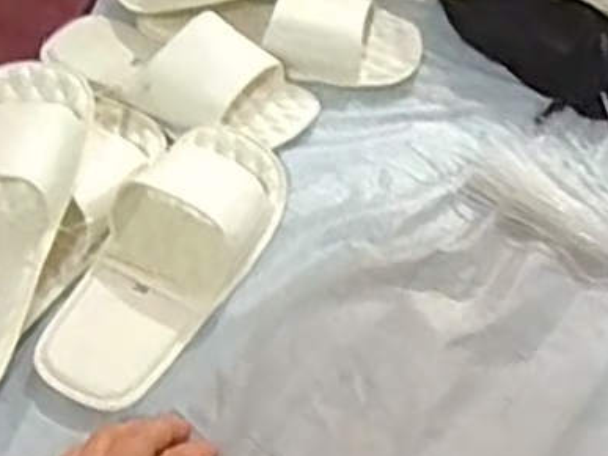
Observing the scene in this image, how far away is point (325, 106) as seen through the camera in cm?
77.2

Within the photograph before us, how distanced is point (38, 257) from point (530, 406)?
31.6 centimetres

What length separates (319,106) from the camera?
0.77 metres

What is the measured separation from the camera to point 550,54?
73.9 cm

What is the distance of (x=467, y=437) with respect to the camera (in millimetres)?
577

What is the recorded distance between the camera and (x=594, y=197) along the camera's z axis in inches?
27.76

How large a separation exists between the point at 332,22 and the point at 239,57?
87mm

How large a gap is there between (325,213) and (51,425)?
238 millimetres

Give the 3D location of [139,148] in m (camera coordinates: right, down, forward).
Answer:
(-0.124, -0.059, 0.728)

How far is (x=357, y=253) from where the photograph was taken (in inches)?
26.28

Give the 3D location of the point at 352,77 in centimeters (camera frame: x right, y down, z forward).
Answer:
(3.7, -11.8, 78.5)

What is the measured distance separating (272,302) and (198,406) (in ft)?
0.29

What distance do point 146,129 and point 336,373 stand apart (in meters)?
0.26

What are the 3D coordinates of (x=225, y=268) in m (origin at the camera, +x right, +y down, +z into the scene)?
(-0.053, 0.027, 0.649)

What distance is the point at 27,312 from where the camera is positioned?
0.61 meters

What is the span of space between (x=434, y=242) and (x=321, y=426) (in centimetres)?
16.5

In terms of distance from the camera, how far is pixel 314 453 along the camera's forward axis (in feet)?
1.86

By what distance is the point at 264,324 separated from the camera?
626mm
